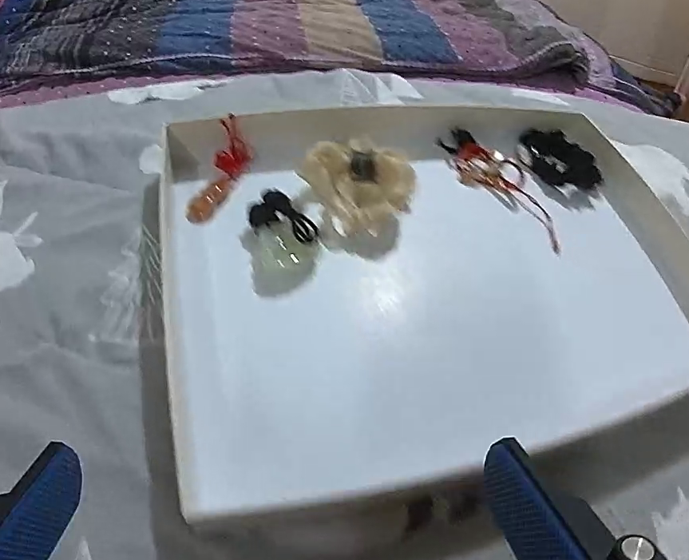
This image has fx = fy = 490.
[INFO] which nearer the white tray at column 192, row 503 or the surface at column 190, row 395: The white tray at column 192, row 503
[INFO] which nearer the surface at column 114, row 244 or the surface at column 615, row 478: The surface at column 615, row 478
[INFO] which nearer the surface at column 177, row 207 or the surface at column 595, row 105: The surface at column 177, row 207
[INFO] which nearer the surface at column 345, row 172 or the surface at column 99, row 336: The surface at column 99, row 336
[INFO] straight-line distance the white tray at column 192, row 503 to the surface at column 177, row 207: 18.9 centimetres
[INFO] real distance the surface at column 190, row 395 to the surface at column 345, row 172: 16.3 centimetres
